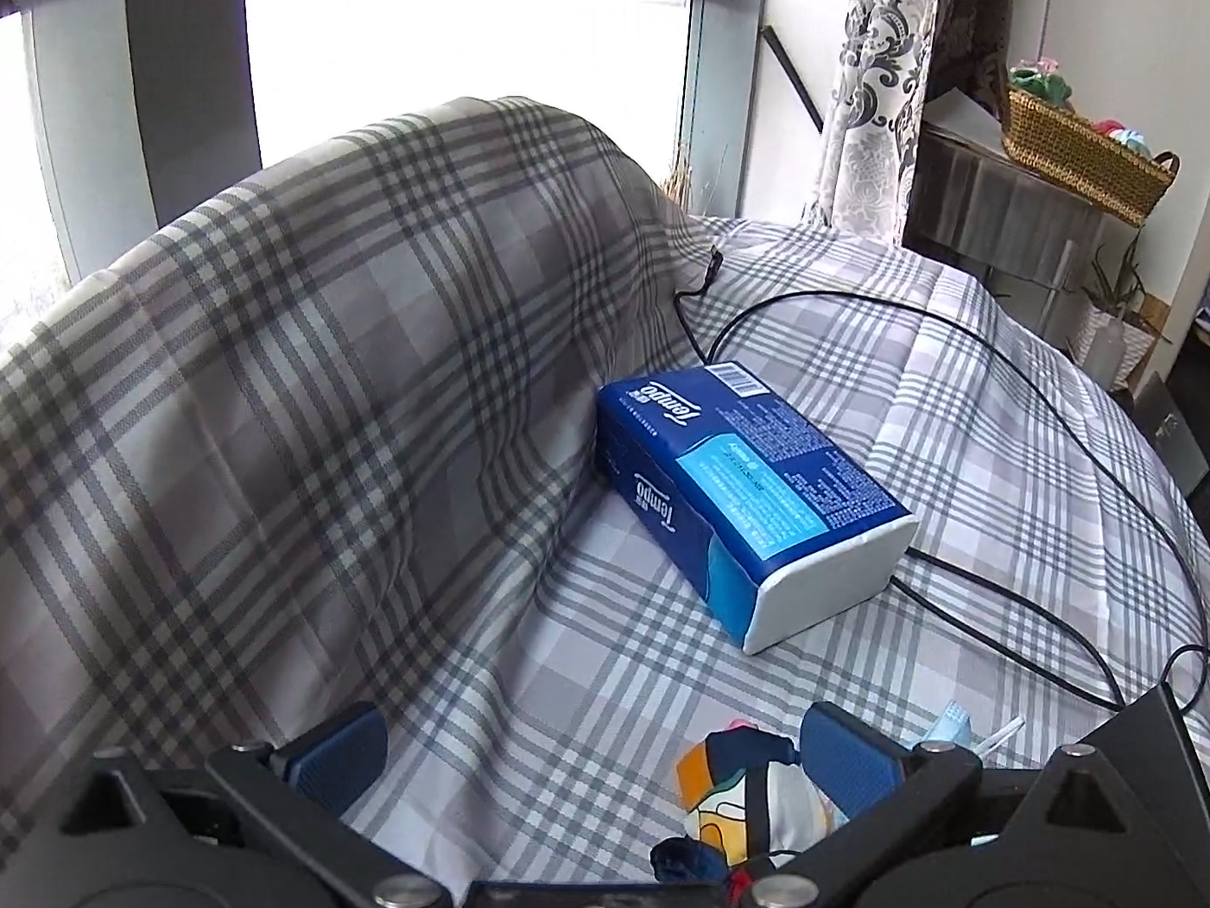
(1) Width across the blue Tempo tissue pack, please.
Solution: Approximately 10.2 cm.
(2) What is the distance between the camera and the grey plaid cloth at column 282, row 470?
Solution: That's 20.0 cm.
